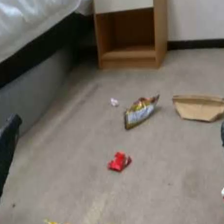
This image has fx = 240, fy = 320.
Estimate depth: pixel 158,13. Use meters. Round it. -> Roughly 1.4 m.
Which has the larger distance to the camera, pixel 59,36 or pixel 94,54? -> Pixel 94,54.
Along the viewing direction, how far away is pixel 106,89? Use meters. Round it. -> Roughly 1.3 m.
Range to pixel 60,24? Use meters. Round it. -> Roughly 1.3 m.
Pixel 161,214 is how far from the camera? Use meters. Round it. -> Roughly 0.6 m.
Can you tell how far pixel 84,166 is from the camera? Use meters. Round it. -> Roughly 0.8 m.
